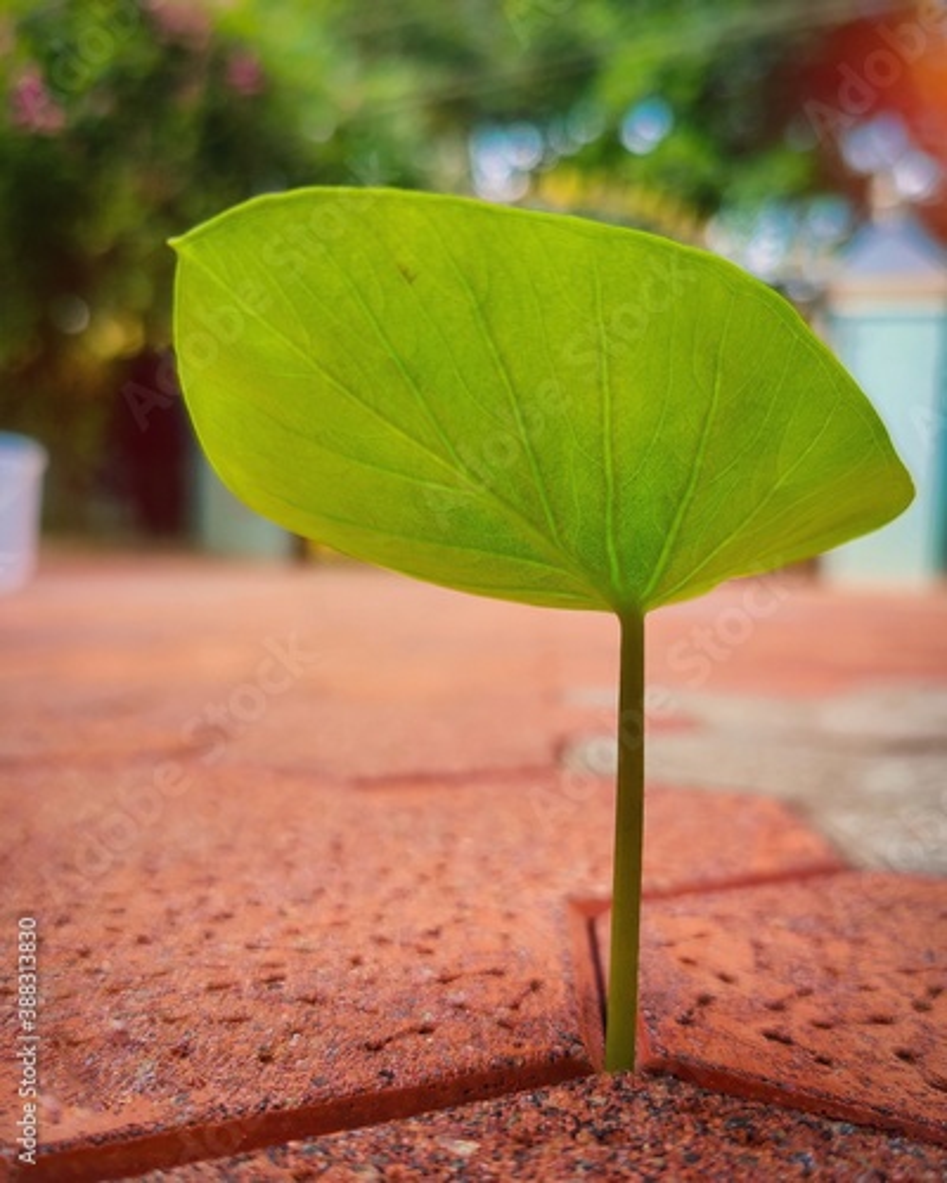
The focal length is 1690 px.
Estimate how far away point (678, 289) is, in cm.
15.0
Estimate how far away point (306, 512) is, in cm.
17.1
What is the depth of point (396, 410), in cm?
16.0
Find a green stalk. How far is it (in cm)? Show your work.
Pixel: (626, 852)
Edges: (621, 1070), (635, 611)
Apparent span = √((635 - 621)² + (1070 - 611)²) = 459 px
Real span ≈ 4.7 cm
Distance = focal length × real span / apparent span = 1690 × 4.7 / 459 = 17.3 cm
